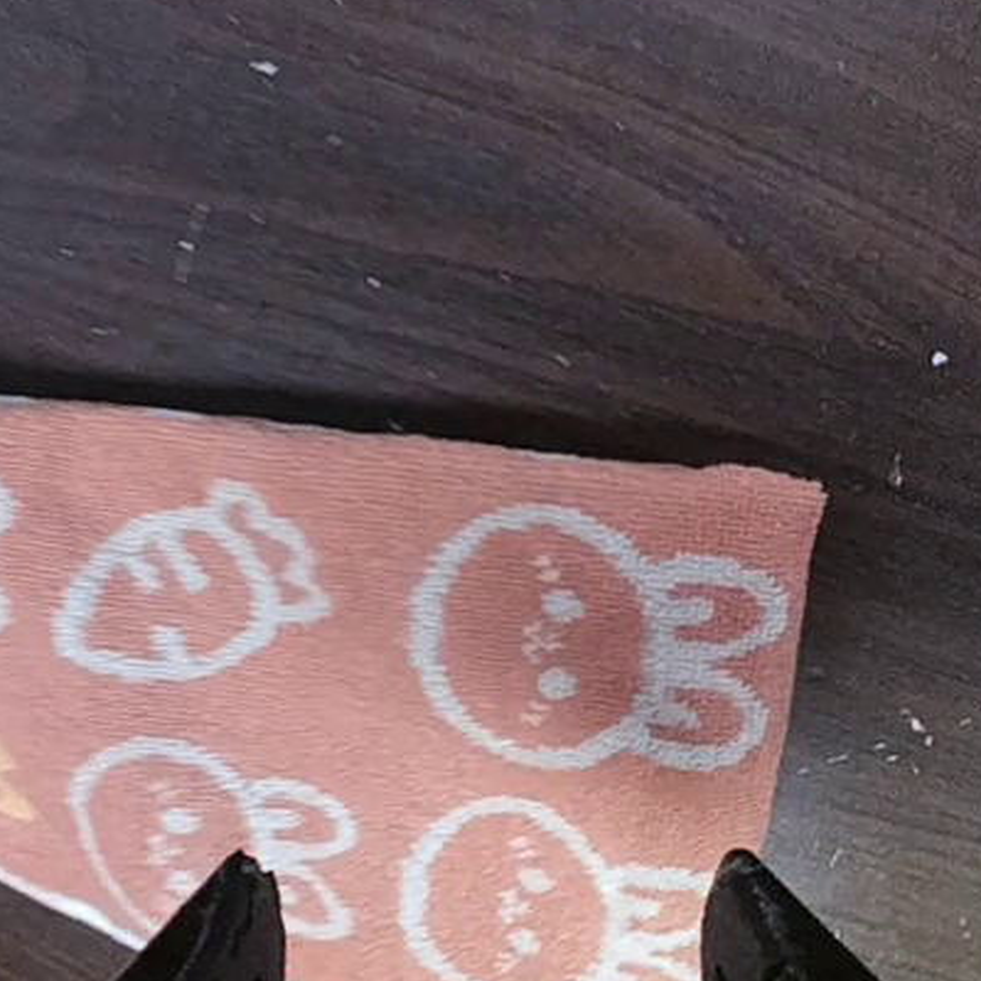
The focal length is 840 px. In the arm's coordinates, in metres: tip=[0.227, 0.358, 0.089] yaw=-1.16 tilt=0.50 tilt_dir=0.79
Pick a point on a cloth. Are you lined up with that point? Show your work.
Cloth: at (104, 647)
Where the gripper would land: (547, 758)
Offset right in the image: about -0.091 m
Offset up in the image: about 0.018 m
Image right, in the arm's axes = (cos(yaw), sin(yaw)) = (cos(-1.16), sin(-1.16)) = (0.399, -0.917)
Image up, in the arm's axes = (-sin(yaw), cos(yaw)) = (0.917, 0.399)
Move = offset right * image right + offset up * image up = -0.091 * (0.399, -0.917) + 0.018 * (0.917, 0.399) = (-0.020, 0.091) m
Goal = tip + move = (0.227, 0.358) + (-0.020, 0.091) = (0.207, 0.449) m
Distance to move = sqrt((-0.020)^2 + 0.091^2) = 0.093 m
Lined up (within 0.02 m)? 0.093 >= 0.02, so no
